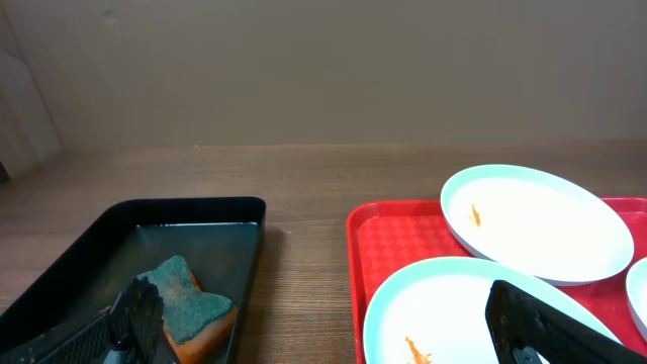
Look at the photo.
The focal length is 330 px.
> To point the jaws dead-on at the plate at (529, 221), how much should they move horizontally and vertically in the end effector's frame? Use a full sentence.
The sideways and vertical offset from the gripper's axis to the plate at (529, 221) is 24.0 cm to the right and 13.6 cm down.
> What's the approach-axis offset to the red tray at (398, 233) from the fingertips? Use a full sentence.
The remaining forward travel before the fingers are even with the red tray at (398, 233) is 24.5 cm.
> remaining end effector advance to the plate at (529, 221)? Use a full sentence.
To be level with the plate at (529, 221), the gripper must still advance 25.2 cm.
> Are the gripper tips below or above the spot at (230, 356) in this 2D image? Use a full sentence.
In the 2D image, the gripper tips are above the spot at (230, 356).
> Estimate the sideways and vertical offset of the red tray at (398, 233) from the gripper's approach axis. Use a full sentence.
To line the gripper up with the red tray at (398, 233) in its own frame, it should move 8.7 cm to the right and 14.7 cm down.
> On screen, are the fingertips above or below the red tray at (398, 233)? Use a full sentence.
In the camera image, the fingertips are below the red tray at (398, 233).
